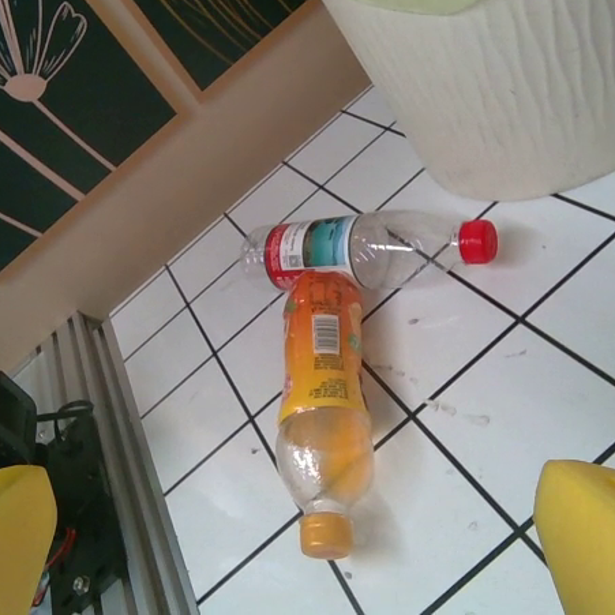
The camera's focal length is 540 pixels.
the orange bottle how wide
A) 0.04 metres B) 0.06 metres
B)

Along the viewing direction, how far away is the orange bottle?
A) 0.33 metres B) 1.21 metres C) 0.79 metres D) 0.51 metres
A)

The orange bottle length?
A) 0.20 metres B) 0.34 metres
A)

